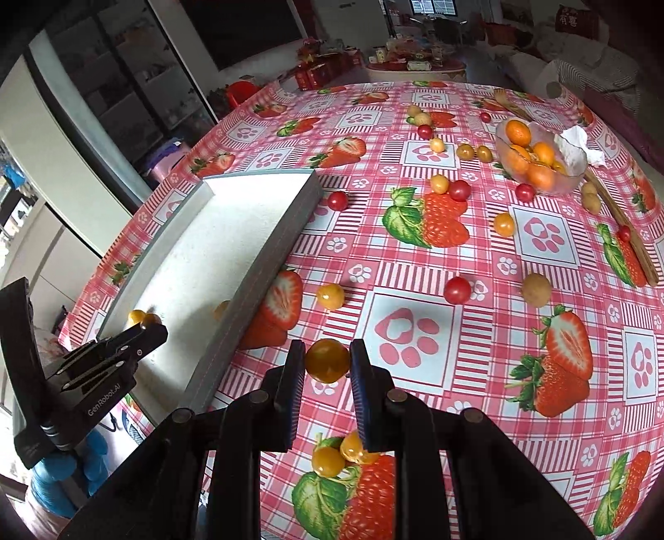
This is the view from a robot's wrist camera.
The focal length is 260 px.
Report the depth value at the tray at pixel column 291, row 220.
Seen from the camera, the tray at pixel column 291, row 220 lies at a depth of 23.2 cm.
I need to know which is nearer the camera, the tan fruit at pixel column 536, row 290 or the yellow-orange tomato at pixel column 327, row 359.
From the camera's viewpoint, the closer of the tan fruit at pixel column 536, row 290 and the yellow-orange tomato at pixel column 327, row 359 is the yellow-orange tomato.
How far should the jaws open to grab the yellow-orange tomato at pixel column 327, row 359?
The physical width of the yellow-orange tomato at pixel column 327, row 359 comes out to 2.2 cm.
